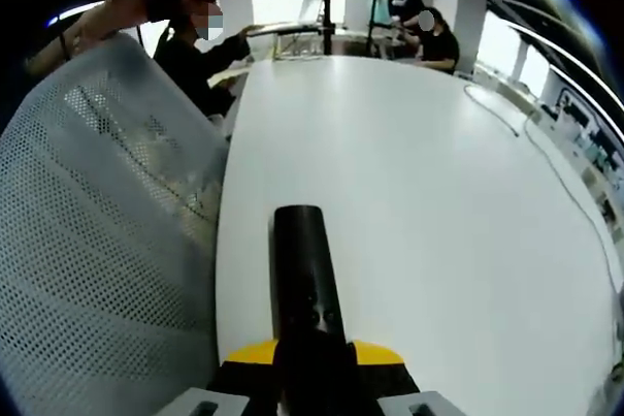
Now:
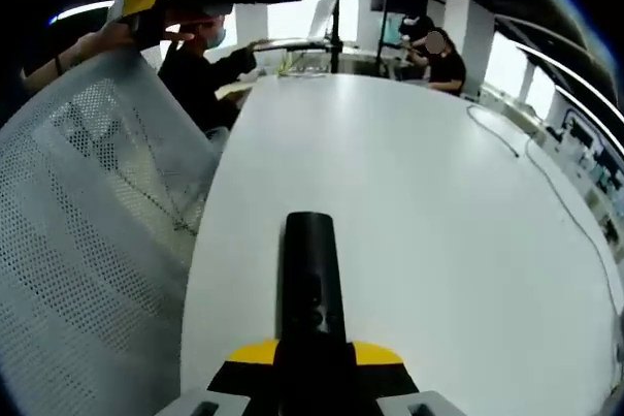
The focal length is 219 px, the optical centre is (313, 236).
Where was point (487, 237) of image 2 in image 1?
[488, 215]
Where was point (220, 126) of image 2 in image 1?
[215, 113]
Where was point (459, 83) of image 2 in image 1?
[452, 61]
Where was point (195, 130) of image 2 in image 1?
[199, 119]
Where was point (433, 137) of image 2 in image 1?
[432, 118]
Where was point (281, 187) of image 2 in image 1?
[292, 171]
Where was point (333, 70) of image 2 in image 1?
[326, 52]
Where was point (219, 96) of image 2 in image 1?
[211, 84]
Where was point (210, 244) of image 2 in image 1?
[228, 231]
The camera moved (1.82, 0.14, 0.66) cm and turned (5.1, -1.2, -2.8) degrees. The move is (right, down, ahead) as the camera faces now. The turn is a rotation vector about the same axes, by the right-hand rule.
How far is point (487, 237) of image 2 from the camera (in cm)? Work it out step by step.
In image 1: (488, 215)
Lens distortion: too large to triangulate
Estimated depth ≈ 17.9 cm
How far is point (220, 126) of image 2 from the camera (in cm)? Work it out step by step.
In image 1: (215, 113)
Lens distortion: too large to triangulate
Estimated depth ≈ 78.2 cm
